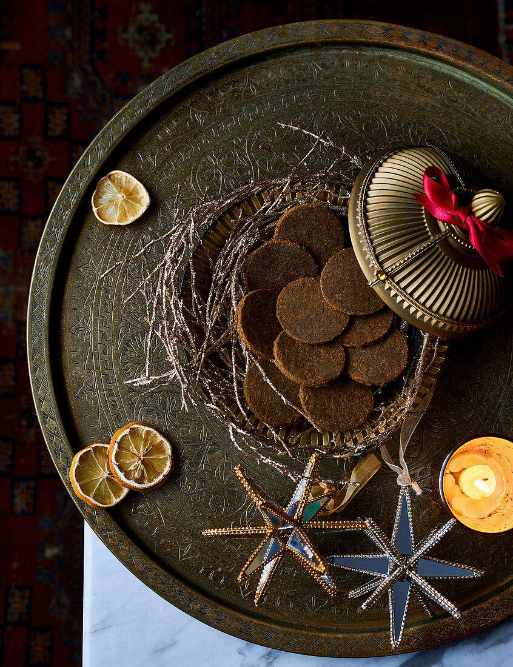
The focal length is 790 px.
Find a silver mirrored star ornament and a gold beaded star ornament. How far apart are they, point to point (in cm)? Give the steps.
Silver mirrored star ornament: at (404, 568), depth ≈ 59.3 cm
Gold beaded star ornament: at (285, 530), depth ≈ 58.4 cm
Offset across the image ≈ 9.4 cm
Depth offset = 59.3 - 58.4 = 0.9 cm
Distance = sqrt(offset across the image^2 + depth offset^2) = sqrt(9.4^2 + 0.9^2) = 9.4 cm
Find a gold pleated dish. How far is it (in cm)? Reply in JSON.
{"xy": [304, 426], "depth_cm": 62.2}
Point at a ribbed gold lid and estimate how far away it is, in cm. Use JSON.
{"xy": [422, 245], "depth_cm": 55.4}
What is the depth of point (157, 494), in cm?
64.2
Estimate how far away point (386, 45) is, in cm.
65.2
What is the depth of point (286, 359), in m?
0.591
